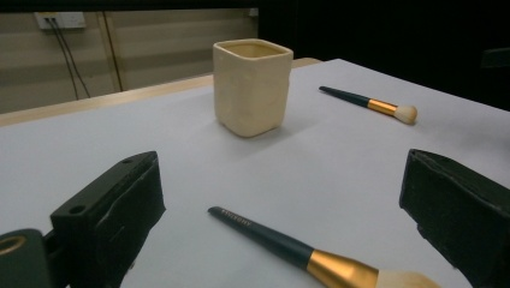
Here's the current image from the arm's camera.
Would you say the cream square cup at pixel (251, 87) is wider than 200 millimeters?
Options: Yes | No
No
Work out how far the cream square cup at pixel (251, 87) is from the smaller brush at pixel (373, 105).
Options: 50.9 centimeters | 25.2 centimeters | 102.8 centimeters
25.2 centimeters
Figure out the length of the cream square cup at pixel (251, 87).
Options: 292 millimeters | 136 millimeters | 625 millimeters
136 millimeters
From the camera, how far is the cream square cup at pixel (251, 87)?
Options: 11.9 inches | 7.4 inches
11.9 inches
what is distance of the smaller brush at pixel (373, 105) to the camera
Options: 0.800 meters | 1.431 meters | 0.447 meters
0.447 meters
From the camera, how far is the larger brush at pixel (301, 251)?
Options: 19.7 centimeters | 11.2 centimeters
19.7 centimeters
